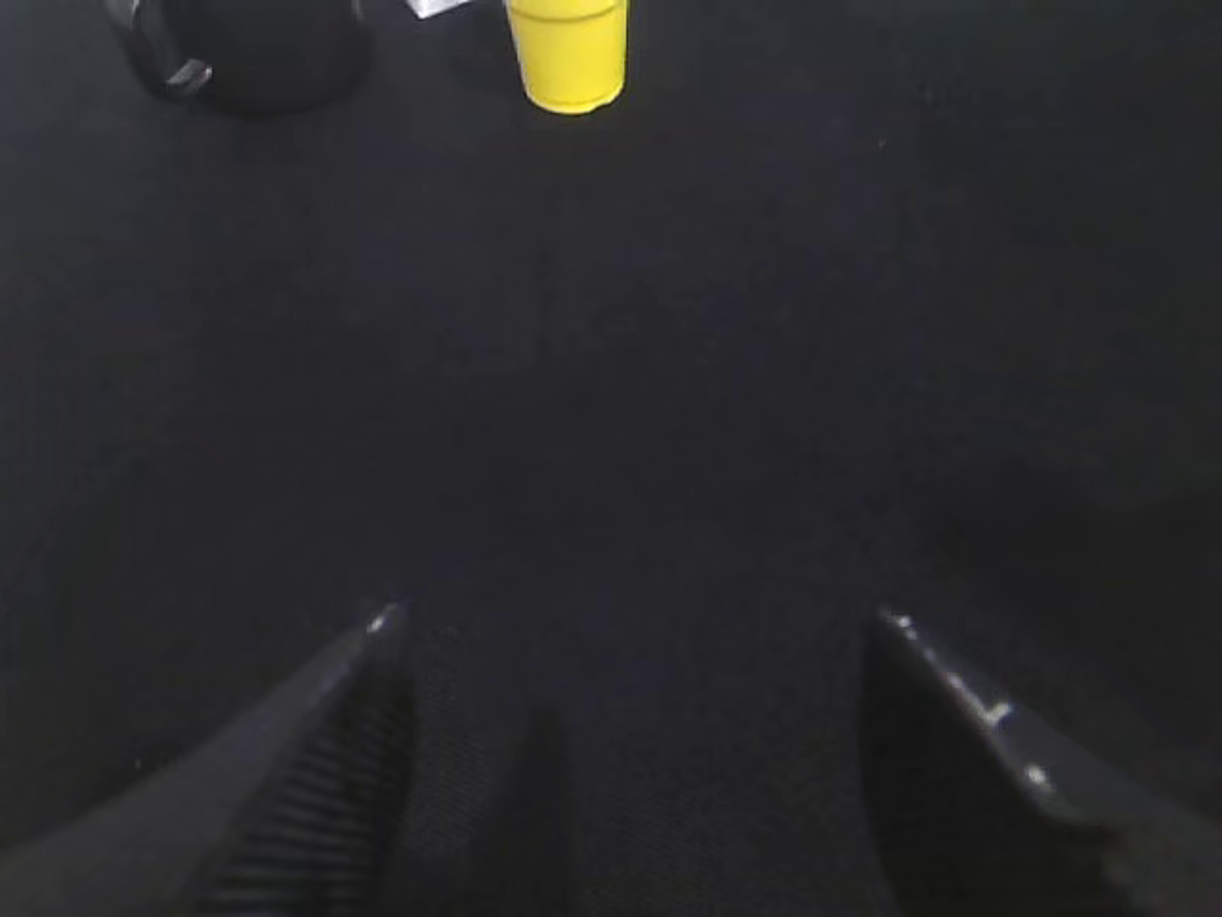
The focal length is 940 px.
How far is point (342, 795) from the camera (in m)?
0.089
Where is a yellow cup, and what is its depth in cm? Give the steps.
Pixel: (569, 42)
Edges: (518, 57), (625, 57)
Size in pixels = 625 − 518 = 107 px
Real size ≈ 4.8 cm
Distance = focal length × real size ÷ size in pixels = 940 × 4.8 ÷ 107 = 42.2 cm
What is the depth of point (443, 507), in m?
0.314
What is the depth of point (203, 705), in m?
0.279
